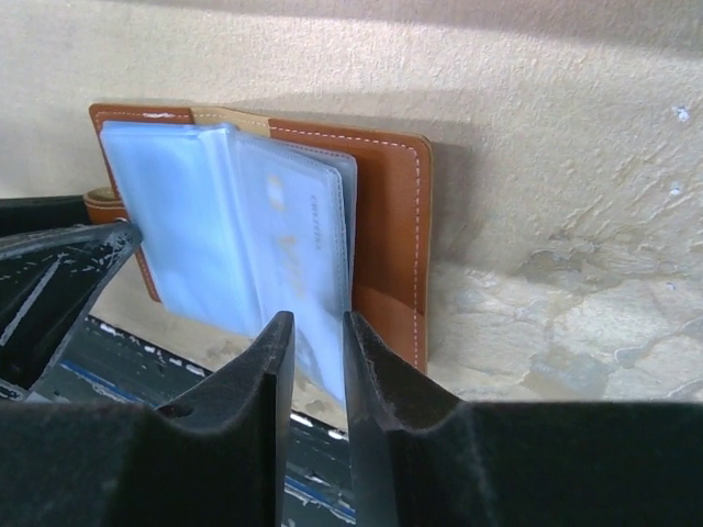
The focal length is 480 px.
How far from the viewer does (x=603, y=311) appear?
0.152 metres

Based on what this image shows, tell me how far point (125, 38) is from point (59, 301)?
107 mm

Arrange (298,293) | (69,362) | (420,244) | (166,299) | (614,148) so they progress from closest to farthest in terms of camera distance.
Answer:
(614,148), (420,244), (298,293), (166,299), (69,362)

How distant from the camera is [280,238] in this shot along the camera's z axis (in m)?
0.167

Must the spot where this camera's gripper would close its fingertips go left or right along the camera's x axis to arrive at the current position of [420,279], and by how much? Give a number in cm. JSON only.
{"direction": "right", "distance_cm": 3.3}

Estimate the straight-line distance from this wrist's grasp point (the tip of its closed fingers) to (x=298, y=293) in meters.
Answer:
0.026

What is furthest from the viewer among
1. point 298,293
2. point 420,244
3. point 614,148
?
point 298,293

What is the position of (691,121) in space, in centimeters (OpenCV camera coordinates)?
(8.1, -3.4, 11.9)

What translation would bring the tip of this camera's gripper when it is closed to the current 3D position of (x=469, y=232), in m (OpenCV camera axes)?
(0.049, -0.028, 0.009)

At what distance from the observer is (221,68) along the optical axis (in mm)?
166

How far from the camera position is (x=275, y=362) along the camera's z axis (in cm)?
10.3

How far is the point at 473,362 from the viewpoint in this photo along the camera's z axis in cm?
18.5

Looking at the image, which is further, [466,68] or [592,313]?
[592,313]

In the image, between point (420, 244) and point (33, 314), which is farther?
point (33, 314)

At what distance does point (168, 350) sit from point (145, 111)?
0.491 feet

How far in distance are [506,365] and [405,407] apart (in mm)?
115

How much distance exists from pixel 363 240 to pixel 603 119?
75mm

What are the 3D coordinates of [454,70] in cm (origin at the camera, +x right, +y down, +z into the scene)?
(2.8, -5.4, 13.6)

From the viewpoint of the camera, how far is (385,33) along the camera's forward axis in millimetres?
138

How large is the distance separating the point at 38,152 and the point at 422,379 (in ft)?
0.793

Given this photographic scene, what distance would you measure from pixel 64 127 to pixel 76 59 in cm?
3.9

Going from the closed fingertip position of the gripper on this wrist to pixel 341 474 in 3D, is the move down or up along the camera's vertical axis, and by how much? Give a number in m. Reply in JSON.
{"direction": "down", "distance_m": 0.098}

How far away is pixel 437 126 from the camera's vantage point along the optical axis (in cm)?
14.5

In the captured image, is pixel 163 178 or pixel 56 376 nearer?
pixel 163 178

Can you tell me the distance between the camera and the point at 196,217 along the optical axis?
192mm

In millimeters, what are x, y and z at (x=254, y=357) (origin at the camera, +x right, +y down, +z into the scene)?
(-21, 20, 102)

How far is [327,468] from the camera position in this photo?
0.859 ft
